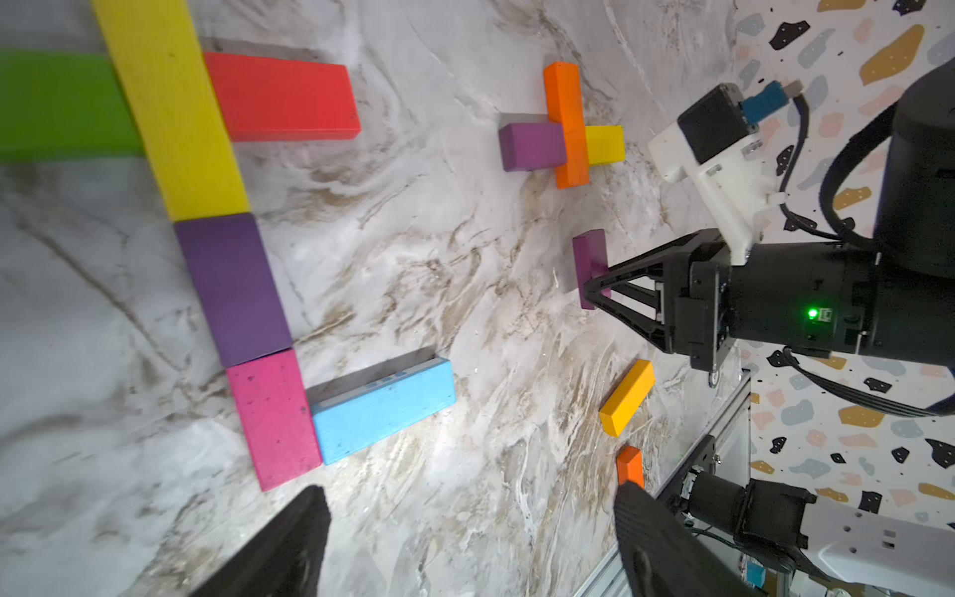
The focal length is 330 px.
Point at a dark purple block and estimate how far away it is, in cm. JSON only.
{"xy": [220, 243], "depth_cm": 14.4}
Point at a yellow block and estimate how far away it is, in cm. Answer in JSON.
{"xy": [147, 28], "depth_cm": 12.7}
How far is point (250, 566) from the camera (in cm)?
6.7
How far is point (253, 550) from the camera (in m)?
0.07
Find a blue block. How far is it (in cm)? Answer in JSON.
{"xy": [373, 411], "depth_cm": 19.0}
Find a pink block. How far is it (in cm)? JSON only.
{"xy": [266, 380], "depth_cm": 15.6}
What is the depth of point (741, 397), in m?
0.64
